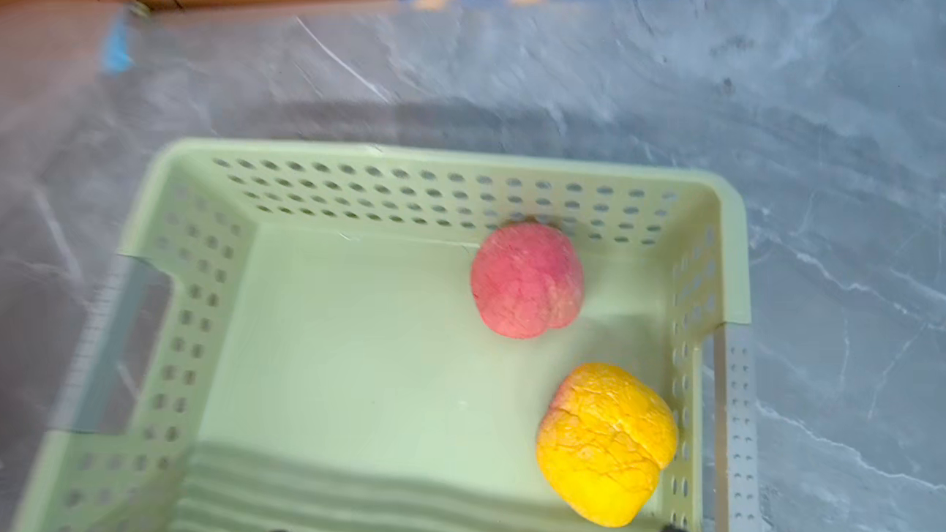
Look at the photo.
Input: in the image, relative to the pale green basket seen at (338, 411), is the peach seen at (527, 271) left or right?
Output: right
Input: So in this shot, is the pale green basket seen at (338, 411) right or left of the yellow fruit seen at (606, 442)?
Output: left
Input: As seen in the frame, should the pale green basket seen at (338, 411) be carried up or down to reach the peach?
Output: up
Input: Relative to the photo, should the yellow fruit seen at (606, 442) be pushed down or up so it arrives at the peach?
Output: up
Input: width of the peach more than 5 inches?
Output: no
